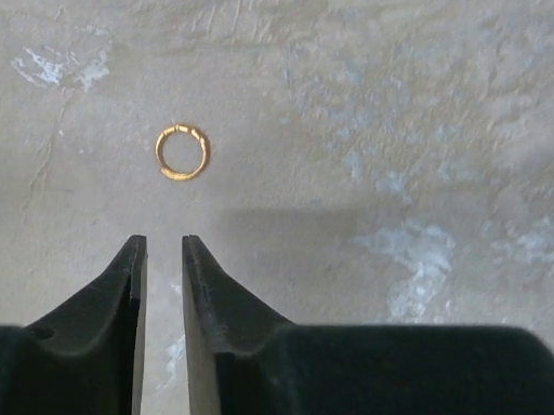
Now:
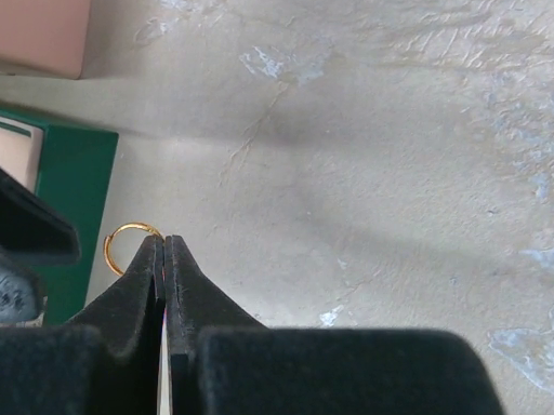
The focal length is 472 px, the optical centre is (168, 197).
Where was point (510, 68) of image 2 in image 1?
[300, 39]
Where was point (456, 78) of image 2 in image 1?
[249, 57]
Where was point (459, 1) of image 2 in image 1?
out of view
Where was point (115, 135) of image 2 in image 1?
out of view
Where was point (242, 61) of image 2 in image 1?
[16, 67]
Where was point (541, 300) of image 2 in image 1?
[377, 288]
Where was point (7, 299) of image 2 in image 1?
moved
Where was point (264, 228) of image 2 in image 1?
[85, 263]
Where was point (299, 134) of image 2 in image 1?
[98, 147]
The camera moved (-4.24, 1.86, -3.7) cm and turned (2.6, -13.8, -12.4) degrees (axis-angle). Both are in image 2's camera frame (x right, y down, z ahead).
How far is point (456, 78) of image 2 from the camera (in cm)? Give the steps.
In image 1: (249, 57)
Lens distortion: small
Without the rotation = (249, 57) rotated by (-2.6, 13.8, 12.4) degrees = (400, 104)
Disparity in x = 400 − 456 = -56 px
Pixels from centre = 400 − 168 = 232 px
Depth = (focal length × move right − pixels from centre × move ahead) / disparity = (472 × (-4.24) − 232 × (-3.7)) / (-56) = (-2001.28 − (-858.4)) / (-56) = -1142.88 / (-56) = 20.4 cm
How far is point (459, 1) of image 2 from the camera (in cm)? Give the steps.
In image 1: out of view, so can't triangulate
Depth by eye ≈ 19.4 cm
